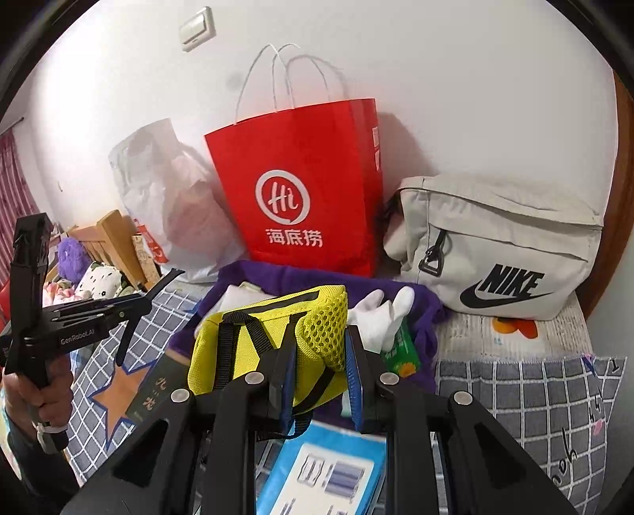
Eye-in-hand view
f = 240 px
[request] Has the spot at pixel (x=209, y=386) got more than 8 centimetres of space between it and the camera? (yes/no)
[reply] Yes
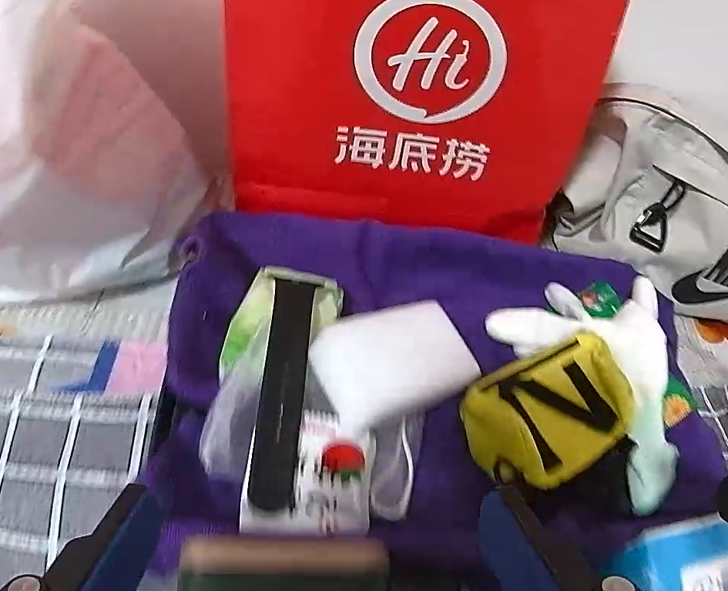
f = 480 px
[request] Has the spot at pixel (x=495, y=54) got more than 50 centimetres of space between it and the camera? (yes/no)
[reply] No
